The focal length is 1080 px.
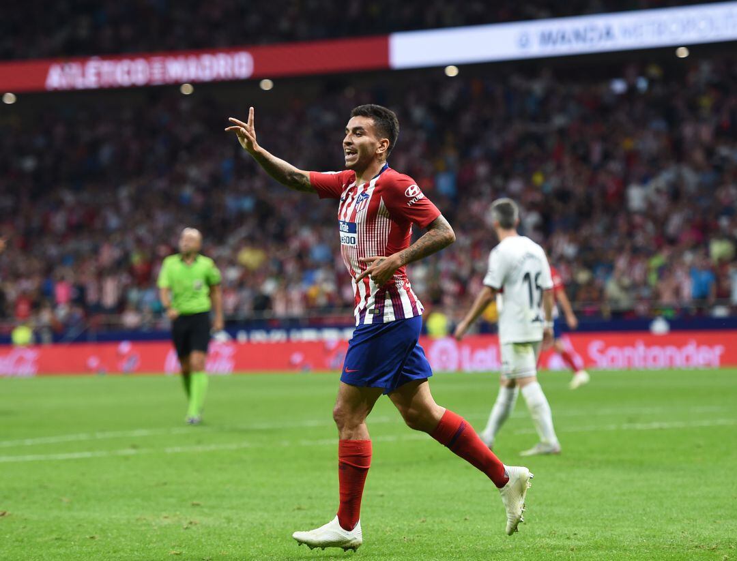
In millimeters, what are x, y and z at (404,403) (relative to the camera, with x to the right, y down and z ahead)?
(211, 726, 6332)

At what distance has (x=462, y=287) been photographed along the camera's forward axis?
2811 cm

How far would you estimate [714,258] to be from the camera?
25.7 meters

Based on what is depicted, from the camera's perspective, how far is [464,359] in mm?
25297

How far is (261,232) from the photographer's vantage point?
34.0 m

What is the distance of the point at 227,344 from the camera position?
28000mm

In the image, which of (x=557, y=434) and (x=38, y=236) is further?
(x=38, y=236)

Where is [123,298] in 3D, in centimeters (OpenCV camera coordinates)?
(-755, 55, 3316)

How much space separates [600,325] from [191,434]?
13802 millimetres

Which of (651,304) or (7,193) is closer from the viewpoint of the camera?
(651,304)

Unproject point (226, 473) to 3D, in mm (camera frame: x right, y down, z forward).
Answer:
(-1278, 1734, 9672)

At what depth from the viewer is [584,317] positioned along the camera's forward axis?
82.7ft

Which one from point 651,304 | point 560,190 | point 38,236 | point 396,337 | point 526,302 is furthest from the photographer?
point 38,236

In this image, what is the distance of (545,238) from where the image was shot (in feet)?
96.4

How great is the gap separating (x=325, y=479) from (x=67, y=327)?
79.7 feet

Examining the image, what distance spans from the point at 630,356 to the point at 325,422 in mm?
11877

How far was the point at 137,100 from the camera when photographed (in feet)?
137

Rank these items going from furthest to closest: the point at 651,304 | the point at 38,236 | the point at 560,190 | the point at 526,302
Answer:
the point at 38,236 > the point at 560,190 > the point at 651,304 > the point at 526,302

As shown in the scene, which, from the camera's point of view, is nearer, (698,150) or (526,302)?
(526,302)

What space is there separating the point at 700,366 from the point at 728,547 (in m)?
18.5

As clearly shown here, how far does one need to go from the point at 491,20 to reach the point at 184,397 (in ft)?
60.5

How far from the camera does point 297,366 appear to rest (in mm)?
26969

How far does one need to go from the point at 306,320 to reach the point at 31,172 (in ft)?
54.4
